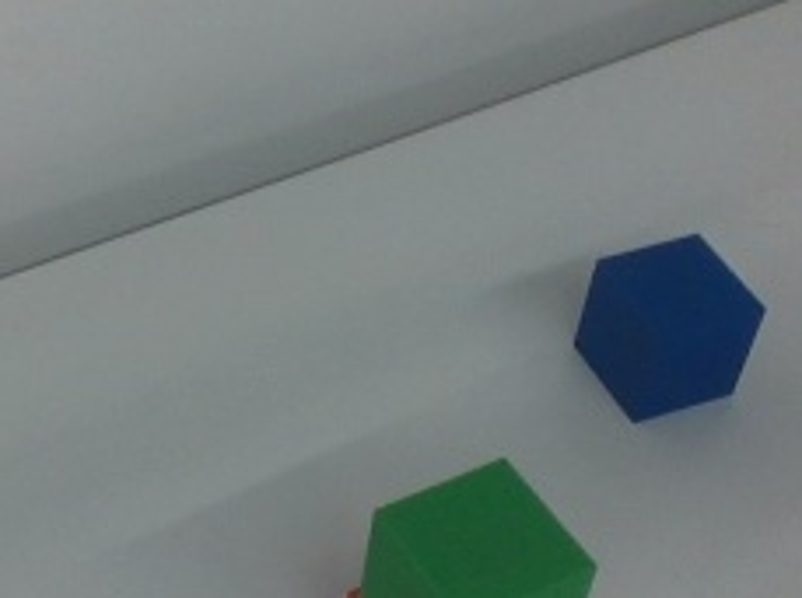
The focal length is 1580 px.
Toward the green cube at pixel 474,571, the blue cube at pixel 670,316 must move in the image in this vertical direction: down.
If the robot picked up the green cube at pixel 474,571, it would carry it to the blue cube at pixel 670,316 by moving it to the right in the frame.
